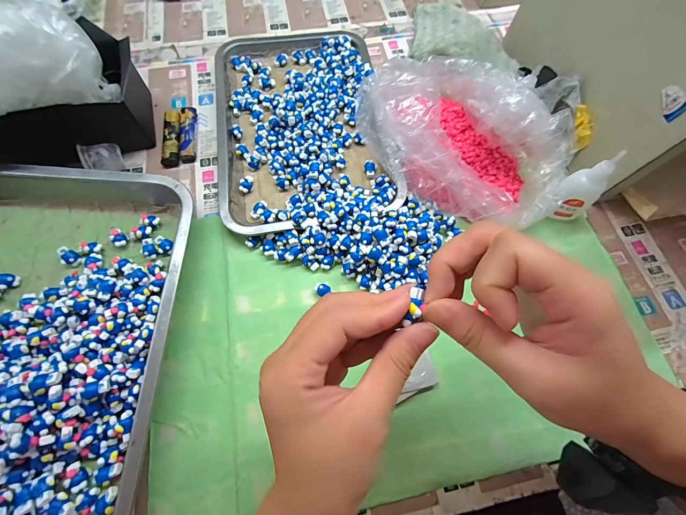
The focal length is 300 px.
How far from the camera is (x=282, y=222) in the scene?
328 mm

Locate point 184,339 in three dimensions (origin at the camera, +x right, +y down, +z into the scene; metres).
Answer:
(-0.156, 0.080, 0.298)

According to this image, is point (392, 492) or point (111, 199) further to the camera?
point (111, 199)

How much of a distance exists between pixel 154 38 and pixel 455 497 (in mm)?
678

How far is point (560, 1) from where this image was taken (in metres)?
0.382

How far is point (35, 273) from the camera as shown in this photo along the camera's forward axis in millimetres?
306

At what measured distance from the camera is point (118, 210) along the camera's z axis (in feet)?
1.121

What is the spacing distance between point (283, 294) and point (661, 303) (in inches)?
15.66

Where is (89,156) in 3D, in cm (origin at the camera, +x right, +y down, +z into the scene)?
(-28.2, -11.2, 33.9)

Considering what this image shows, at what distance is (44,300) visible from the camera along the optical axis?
29.1 cm

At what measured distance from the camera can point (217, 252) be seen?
332 millimetres

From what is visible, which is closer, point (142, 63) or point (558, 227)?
point (558, 227)

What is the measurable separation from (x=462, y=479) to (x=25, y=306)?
16.76 inches

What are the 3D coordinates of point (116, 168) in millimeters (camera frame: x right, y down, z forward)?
(-266, -105, 356)

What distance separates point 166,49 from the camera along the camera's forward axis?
0.447 m

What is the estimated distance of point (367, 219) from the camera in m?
0.312

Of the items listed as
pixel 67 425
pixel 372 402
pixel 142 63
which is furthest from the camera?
pixel 142 63

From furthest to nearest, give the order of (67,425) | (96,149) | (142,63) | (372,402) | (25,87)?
1. (142,63)
2. (96,149)
3. (25,87)
4. (67,425)
5. (372,402)

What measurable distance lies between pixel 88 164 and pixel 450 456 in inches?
18.56

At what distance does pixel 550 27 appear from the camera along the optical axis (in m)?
0.405

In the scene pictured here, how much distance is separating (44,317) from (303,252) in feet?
0.786

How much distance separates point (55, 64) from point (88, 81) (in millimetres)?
30

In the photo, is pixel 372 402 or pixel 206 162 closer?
pixel 372 402
